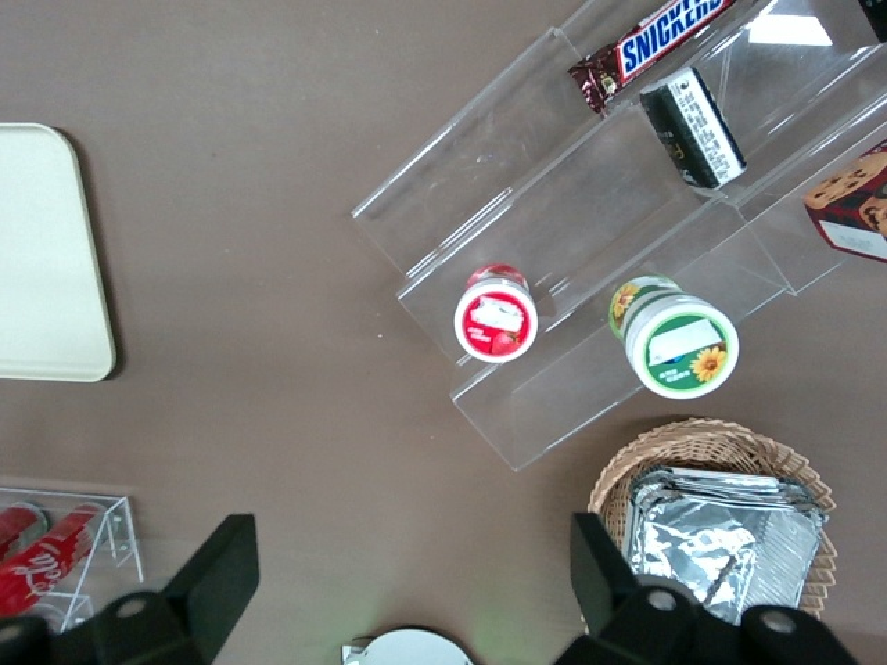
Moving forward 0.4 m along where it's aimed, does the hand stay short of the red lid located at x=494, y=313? no
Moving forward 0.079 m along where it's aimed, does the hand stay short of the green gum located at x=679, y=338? yes
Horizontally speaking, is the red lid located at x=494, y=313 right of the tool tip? yes
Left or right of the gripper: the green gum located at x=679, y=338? The green gum located at x=679, y=338 lies to the gripper's right.
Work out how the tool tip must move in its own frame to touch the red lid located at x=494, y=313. Measured from the fingertips in the gripper's own frame, the red lid located at x=494, y=313 lies 0.037 m right, 0.041 m up and 0.202 m forward.
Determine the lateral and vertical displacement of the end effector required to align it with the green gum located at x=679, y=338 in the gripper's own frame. The sideways and vertical offset from the gripper's axis to the green gum located at x=679, y=338 is 0.129 m right and 0.034 m up.
